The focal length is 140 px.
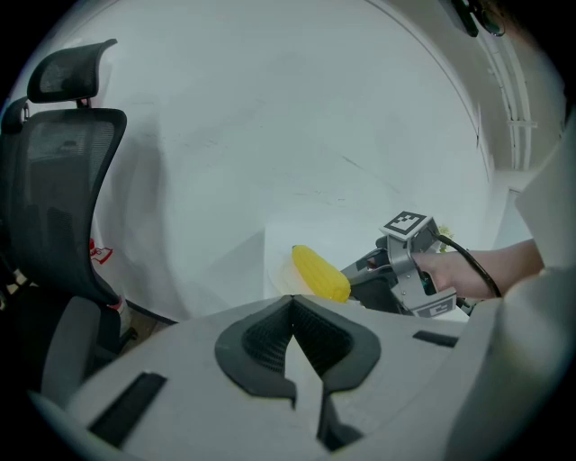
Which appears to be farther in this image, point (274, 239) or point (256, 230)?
point (256, 230)

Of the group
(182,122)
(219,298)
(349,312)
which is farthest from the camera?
(219,298)

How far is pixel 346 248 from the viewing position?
54.7 cm

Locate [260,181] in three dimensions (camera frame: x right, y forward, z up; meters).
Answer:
(-0.090, 0.409, 0.154)

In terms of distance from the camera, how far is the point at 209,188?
1.280 feet

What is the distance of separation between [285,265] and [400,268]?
0.716 feet

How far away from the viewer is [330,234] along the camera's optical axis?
0.51 m

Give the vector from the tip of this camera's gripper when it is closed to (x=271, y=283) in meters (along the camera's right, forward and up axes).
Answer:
(-0.039, 0.119, -0.040)

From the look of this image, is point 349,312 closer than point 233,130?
Yes

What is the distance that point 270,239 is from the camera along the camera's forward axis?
0.39 meters

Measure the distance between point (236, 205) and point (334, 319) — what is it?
1.401 feet

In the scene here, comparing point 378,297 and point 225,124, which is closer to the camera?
point 378,297

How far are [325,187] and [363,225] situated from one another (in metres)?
0.23

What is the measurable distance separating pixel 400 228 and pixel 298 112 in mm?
427

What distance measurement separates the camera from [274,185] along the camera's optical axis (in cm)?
41.9

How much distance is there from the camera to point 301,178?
423 millimetres

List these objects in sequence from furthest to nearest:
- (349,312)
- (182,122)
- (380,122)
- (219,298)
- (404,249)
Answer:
(219,298), (380,122), (182,122), (404,249), (349,312)

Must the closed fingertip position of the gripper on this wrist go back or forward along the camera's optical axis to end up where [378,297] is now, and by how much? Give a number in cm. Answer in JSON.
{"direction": "forward", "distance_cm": 7.3}

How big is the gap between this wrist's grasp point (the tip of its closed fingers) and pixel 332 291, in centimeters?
10.2

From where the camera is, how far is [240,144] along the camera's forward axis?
36.0cm

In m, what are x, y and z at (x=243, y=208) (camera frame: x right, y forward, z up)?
(-0.150, 0.429, 0.072)

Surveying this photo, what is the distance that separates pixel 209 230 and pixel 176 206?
0.478 feet

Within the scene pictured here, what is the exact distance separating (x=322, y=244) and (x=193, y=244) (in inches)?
19.08

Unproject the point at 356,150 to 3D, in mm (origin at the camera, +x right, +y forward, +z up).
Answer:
(239, 413, 283)

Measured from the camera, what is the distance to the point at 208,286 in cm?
51.2

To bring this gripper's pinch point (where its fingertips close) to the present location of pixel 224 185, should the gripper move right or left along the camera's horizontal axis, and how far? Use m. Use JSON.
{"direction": "left", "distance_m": 0.212}

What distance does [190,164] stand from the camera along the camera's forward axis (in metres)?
0.35
